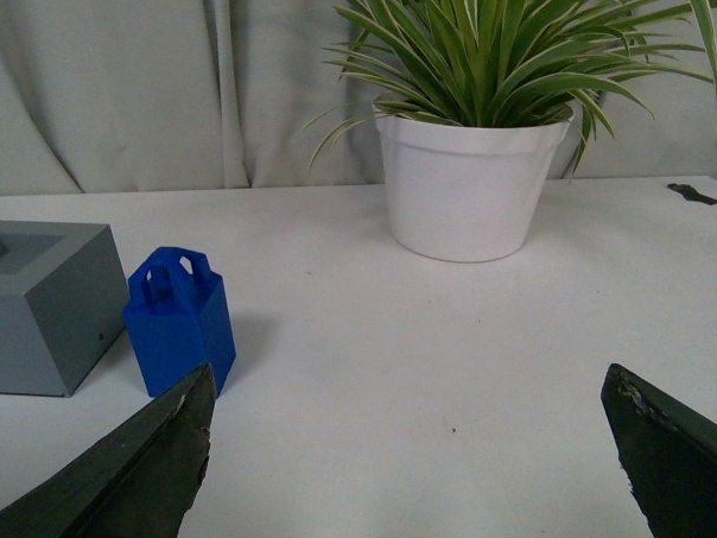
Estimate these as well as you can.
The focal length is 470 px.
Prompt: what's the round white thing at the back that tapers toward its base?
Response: It's a white plant pot with a leafy green plant in it.

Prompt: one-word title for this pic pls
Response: Tabletop

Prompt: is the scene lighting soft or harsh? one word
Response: Soft

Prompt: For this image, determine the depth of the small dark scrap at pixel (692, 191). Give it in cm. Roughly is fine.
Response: 62 centimeters.

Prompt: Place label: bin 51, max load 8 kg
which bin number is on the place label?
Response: The label says bin 51.

